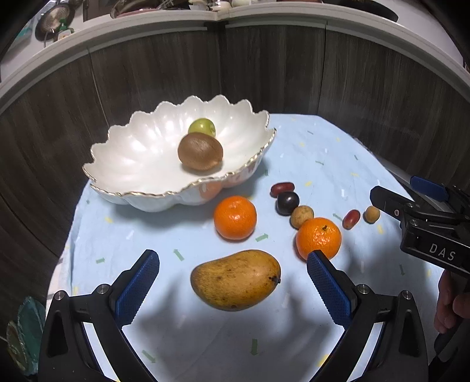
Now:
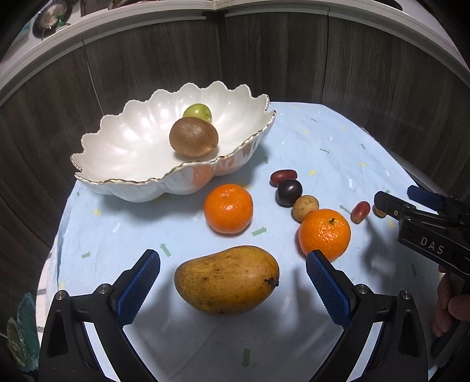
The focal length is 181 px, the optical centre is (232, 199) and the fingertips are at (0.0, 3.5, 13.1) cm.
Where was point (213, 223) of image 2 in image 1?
[222, 231]
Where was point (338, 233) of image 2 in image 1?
[330, 238]
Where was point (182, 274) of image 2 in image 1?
[198, 275]
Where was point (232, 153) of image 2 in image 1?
[239, 170]
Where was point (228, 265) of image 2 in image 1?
[238, 265]
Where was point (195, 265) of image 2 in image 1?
[209, 266]
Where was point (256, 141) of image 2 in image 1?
[259, 158]
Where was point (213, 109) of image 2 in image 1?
[216, 122]
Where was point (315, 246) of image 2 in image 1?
[310, 249]
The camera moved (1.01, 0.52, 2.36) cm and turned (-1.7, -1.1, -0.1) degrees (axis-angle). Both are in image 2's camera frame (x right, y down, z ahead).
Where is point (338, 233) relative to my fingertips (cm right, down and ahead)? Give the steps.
In image 1: (330, 238)
Lens distortion: too large to triangulate
Depth ≈ 12.2 cm
Right of the camera ≈ 8.3 cm
Down from the camera ≈ 2.6 cm
From the fingertips = (right, down, depth) - fingertips = (8.3, 2.6, 12.2) - (0.0, 3.5, 13.1) = (8.3, -0.9, -0.9) cm
Between the fingers? no
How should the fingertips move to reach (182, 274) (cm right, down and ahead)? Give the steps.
In image 1: (198, 275)
Lens distortion: too large to triangulate
Depth ≈ 11.7 cm
Right of the camera ≈ -3.6 cm
Down from the camera ≈ 5.3 cm
From the fingertips = (right, down, depth) - fingertips = (-3.6, 5.3, 11.7) - (0.0, 3.5, 13.1) = (-3.6, 1.8, -1.4) cm
Between the fingers? maybe
